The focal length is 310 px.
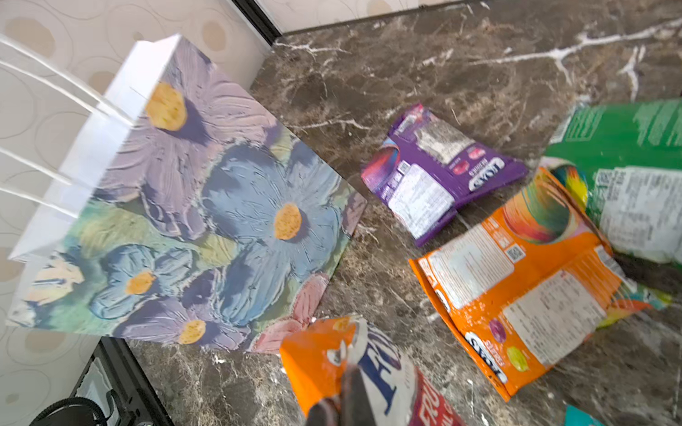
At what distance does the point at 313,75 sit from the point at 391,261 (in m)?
0.399

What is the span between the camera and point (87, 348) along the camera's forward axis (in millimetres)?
653

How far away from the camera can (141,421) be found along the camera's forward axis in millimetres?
482

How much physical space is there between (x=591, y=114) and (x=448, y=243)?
0.162 m

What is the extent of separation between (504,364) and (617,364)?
7.9 cm

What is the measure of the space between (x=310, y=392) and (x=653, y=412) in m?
0.279

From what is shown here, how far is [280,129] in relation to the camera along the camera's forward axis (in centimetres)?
28.3

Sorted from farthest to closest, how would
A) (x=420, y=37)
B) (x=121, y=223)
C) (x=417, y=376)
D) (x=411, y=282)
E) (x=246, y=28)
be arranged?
(x=246, y=28) → (x=420, y=37) → (x=411, y=282) → (x=121, y=223) → (x=417, y=376)

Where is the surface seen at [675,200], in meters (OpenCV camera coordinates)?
(0.227, -0.008, 0.207)

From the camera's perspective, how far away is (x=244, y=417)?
0.395 m

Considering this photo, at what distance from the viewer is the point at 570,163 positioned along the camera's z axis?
0.875 ft

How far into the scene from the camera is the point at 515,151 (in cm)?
33.4

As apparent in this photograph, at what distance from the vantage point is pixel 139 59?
0.253 m

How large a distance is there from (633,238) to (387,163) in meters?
0.228

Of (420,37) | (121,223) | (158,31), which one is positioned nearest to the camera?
(121,223)

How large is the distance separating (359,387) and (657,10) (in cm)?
45.6

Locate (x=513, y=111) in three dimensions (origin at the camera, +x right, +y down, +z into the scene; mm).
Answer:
(199, -110, 353)

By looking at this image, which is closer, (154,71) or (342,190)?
(154,71)

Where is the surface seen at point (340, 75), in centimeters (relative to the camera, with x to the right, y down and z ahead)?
(-0.1, -23.5, 55.4)

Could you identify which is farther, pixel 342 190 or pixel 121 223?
pixel 342 190

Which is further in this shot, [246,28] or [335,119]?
[246,28]

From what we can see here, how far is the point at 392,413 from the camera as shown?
0.292 ft

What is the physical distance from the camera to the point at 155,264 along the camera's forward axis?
0.230 meters
